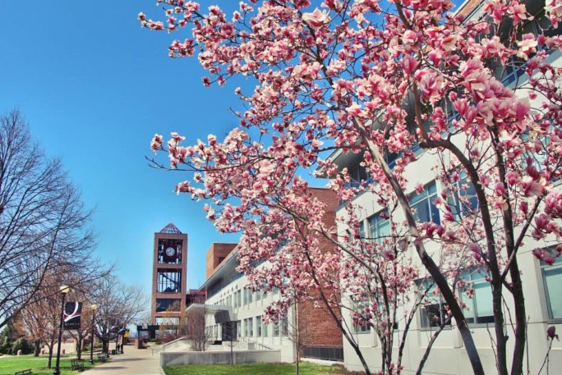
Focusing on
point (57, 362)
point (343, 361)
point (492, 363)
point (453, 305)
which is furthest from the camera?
point (343, 361)

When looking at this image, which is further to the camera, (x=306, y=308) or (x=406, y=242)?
(x=306, y=308)

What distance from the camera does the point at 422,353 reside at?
1603 cm

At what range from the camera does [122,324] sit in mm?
58689

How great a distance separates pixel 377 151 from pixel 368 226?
17.4m

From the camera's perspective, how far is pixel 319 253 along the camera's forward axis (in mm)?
13763

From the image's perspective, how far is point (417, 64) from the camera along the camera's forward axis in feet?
10.9

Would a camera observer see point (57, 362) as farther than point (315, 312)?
No

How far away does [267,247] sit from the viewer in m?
11.2

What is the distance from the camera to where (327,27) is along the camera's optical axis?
517cm

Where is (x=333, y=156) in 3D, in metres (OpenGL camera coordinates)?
(2.31, 1.38, -21.36)

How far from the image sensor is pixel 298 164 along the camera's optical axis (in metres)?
5.23

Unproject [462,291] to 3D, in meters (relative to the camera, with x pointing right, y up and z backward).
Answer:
(4.65, -2.67, -12.32)

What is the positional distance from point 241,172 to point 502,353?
3.33 m

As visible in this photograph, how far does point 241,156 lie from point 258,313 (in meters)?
34.6

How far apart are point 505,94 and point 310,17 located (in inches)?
66.2

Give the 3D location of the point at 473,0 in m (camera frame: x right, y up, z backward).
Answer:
(5.67, 5.52, -14.18)

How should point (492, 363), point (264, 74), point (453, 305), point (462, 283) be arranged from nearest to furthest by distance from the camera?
1. point (453, 305)
2. point (264, 74)
3. point (462, 283)
4. point (492, 363)

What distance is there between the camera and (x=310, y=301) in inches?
1090

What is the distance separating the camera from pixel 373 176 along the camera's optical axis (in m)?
8.69

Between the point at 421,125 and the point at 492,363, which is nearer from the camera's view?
the point at 421,125

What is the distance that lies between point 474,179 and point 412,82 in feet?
2.82

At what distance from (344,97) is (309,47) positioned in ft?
2.60
